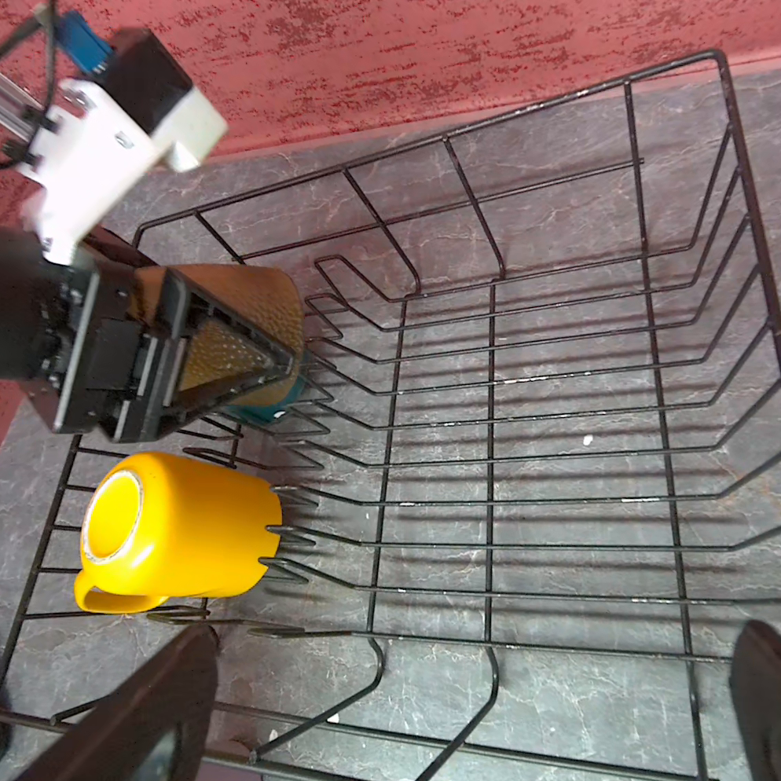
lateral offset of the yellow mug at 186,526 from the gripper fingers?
16.9 cm to the left

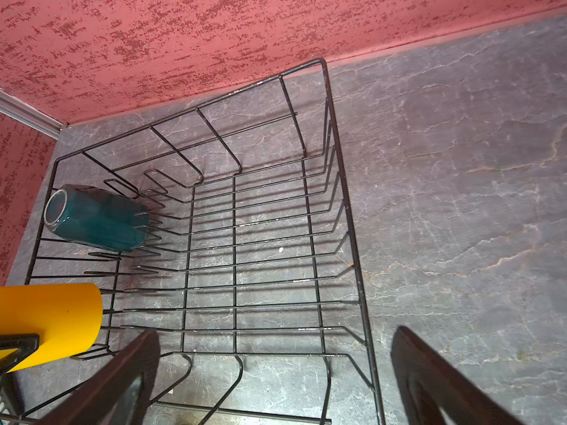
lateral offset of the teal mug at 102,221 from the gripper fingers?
24.1 cm to the left

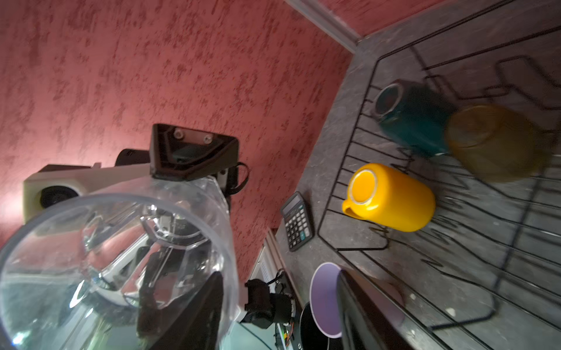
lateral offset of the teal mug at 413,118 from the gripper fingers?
18.0 cm to the right

